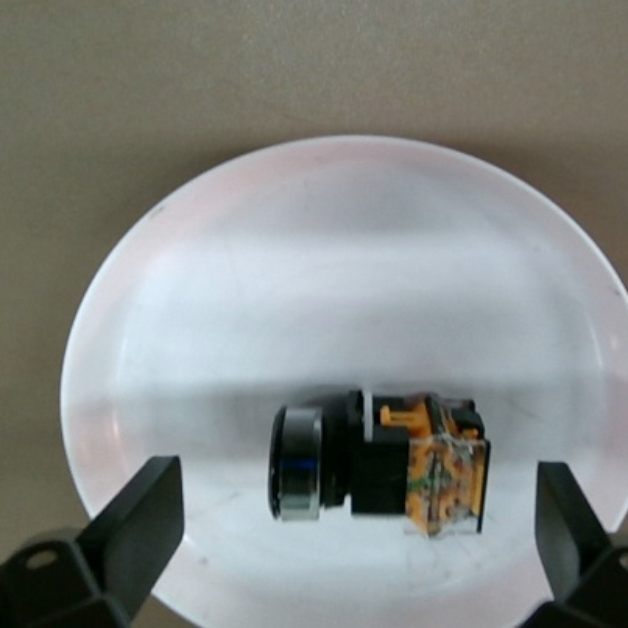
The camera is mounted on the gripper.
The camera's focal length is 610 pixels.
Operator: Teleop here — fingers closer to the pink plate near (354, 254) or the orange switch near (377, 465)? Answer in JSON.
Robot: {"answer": "orange switch"}
